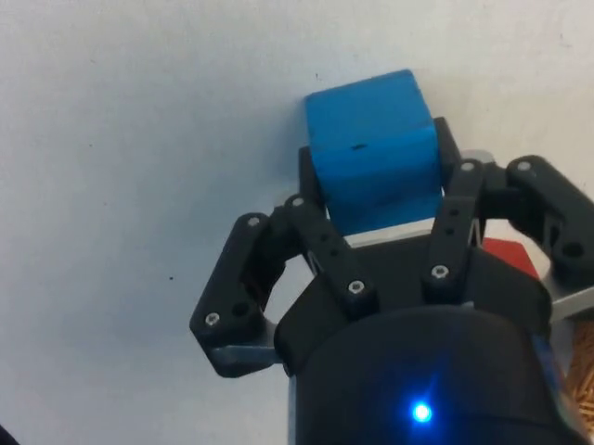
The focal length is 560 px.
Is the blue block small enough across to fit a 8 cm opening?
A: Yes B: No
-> A: Yes
